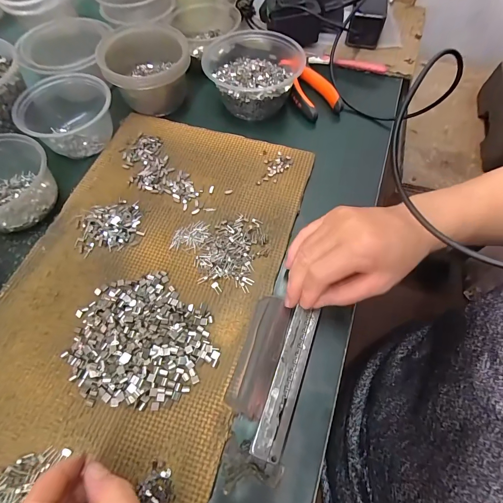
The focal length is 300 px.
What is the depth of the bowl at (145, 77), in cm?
41.8
